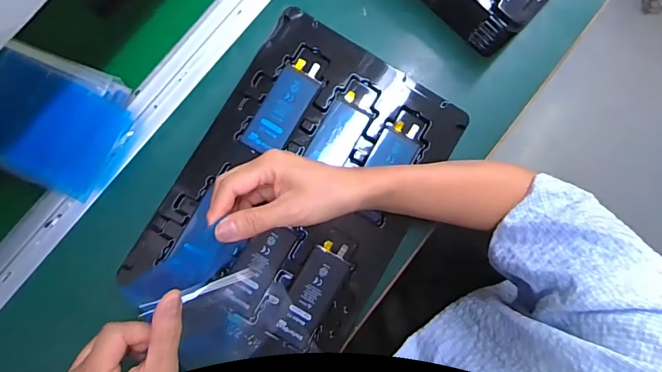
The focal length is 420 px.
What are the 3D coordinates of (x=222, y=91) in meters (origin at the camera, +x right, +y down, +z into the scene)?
(-0.119, -0.104, 0.456)

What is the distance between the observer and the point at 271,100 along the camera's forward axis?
436mm

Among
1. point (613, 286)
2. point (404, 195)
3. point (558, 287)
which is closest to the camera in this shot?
point (613, 286)

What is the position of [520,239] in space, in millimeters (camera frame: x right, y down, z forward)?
(175, 49, 385)

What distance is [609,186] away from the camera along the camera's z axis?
1.364 metres

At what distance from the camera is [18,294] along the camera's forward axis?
421 millimetres

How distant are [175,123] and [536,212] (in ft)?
1.233

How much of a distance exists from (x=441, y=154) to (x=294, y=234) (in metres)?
0.179

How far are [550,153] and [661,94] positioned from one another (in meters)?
0.346

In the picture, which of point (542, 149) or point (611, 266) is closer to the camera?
point (611, 266)

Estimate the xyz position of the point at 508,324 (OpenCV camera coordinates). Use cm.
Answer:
(14.5, 11.3, 34.2)

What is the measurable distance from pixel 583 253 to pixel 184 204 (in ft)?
1.184

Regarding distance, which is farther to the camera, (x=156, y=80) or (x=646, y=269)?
(x=156, y=80)

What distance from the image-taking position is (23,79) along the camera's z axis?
380 mm

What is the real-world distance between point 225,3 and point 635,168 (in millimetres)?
1392

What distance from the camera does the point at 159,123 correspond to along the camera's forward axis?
1.460 feet

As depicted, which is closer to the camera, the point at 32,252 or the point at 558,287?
the point at 558,287

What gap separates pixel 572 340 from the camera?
27.0cm

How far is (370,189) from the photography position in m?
0.352

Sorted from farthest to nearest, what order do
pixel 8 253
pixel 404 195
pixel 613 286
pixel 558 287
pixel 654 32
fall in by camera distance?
pixel 654 32 → pixel 8 253 → pixel 404 195 → pixel 558 287 → pixel 613 286

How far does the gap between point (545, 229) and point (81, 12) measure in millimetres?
502

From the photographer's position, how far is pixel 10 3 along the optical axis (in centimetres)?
24.9

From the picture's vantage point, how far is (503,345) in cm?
33.7
